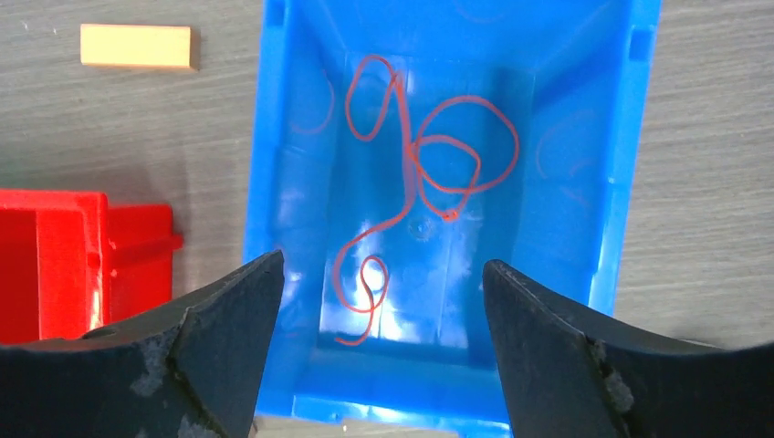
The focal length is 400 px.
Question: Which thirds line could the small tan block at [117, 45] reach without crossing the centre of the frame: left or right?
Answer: Left.

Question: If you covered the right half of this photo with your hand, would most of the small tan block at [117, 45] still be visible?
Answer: Yes.

